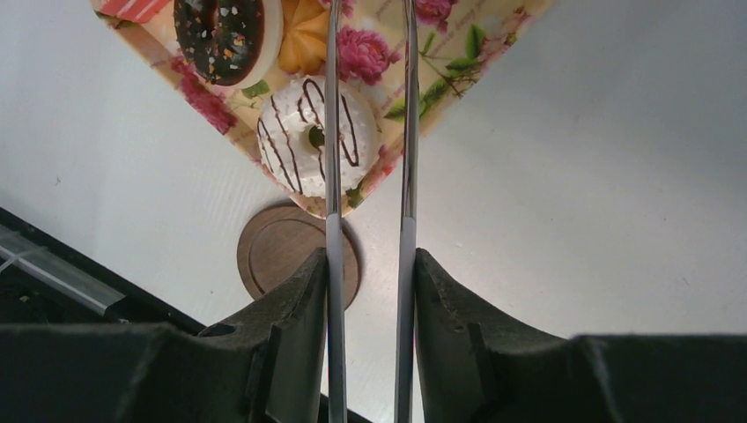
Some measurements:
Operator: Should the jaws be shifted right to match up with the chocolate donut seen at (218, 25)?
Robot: No.
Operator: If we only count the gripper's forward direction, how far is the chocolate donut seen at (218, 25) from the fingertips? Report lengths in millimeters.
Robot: 107 mm.
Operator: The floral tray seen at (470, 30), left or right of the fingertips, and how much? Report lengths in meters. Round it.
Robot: Right by 0.05 m.
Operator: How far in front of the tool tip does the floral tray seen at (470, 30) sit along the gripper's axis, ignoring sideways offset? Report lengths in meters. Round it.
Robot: 0.12 m.
